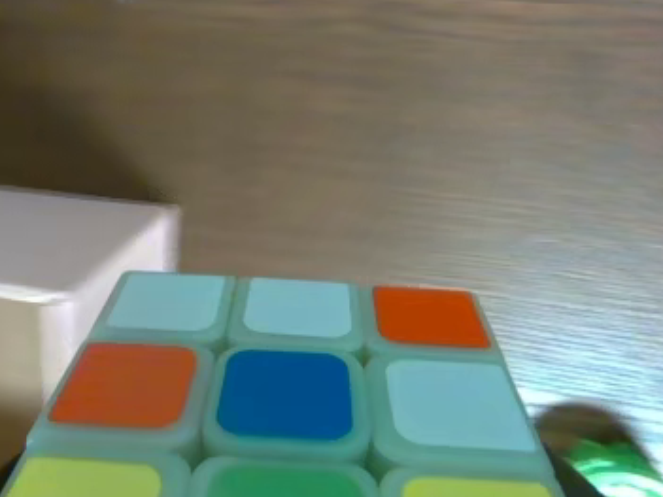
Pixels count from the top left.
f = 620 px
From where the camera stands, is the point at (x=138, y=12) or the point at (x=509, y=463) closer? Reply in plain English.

The point at (x=509, y=463) is in front.

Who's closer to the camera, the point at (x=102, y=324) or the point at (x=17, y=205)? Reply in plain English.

The point at (x=102, y=324) is nearer the lens.

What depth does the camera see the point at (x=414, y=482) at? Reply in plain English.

It's roughly 6.6 cm from the lens.

